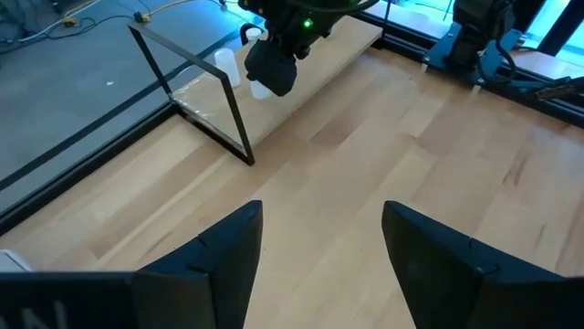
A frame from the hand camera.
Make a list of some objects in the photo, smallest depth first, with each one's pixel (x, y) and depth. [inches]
1. wooden board: [505, 175]; 17.8 in
2. black rectangular frame: [245, 153]; 17.9 in
3. white plastic bottle: [224, 58]; 19.2 in

